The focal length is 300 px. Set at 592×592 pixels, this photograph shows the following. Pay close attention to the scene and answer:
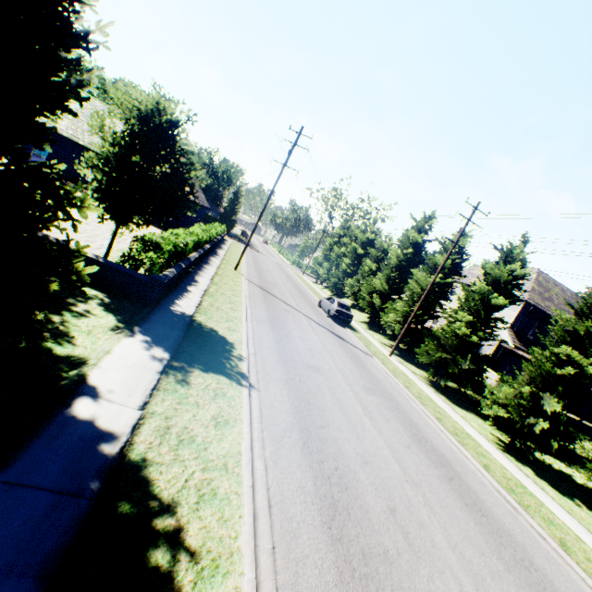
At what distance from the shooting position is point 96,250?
1256 cm

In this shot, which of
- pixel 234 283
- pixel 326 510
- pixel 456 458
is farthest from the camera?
pixel 234 283

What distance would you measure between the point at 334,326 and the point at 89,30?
64.3ft

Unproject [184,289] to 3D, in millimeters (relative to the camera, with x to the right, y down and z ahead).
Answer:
(-4869, -263, 12930)

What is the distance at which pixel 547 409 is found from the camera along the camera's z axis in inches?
496

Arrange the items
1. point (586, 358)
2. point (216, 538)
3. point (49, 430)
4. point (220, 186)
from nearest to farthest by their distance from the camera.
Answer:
point (216, 538) → point (49, 430) → point (586, 358) → point (220, 186)

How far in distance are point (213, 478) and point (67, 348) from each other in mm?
4057

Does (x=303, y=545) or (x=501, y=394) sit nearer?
(x=303, y=545)

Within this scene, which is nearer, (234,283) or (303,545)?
(303,545)

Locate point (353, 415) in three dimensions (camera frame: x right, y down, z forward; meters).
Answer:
(1.86, 3.85, 9.52)

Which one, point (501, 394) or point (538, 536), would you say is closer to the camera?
point (538, 536)

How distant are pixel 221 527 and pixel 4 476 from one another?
8.67 ft

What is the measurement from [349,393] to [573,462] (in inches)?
568

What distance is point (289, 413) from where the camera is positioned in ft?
25.6

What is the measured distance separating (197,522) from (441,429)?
11.4m

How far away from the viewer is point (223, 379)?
24.9ft

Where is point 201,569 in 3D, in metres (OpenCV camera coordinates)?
(-1.11, 3.19, 3.46)

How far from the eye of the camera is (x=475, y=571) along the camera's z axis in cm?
569

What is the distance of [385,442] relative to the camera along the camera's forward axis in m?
8.83

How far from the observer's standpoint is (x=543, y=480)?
1248cm

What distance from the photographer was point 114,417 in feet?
16.0

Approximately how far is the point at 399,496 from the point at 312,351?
7457mm

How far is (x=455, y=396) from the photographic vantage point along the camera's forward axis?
19.2 metres
